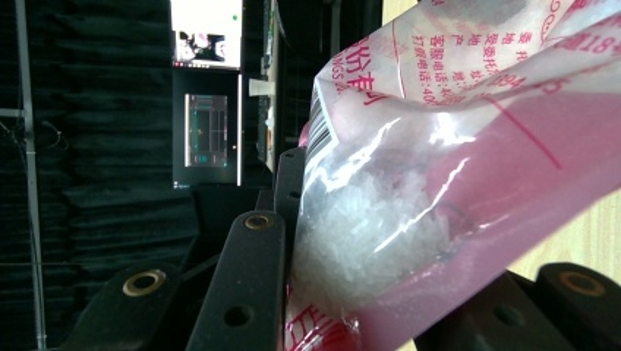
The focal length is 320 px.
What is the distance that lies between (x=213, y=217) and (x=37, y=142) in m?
1.085

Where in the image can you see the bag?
(440, 182)

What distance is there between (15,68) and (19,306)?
137.6 cm

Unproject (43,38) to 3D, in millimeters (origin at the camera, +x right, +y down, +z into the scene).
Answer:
(-1479, -759, 1746)

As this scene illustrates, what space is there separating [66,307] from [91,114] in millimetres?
1173

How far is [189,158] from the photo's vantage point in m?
1.651

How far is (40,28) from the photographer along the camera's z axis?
1.738m

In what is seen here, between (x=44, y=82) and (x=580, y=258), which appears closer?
(x=580, y=258)

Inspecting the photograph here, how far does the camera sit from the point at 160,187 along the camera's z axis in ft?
6.324

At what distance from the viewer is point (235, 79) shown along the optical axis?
1653 mm

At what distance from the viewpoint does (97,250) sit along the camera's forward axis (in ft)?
6.243

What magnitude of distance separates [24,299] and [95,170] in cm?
87.5

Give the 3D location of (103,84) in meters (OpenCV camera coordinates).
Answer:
(-1.197, -0.530, 1.820)

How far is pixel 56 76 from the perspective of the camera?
177.7 cm

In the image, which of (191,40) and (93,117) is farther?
(93,117)

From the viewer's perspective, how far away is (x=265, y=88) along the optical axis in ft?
4.461

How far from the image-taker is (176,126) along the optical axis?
1.628 metres

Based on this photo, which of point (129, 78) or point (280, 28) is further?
point (129, 78)
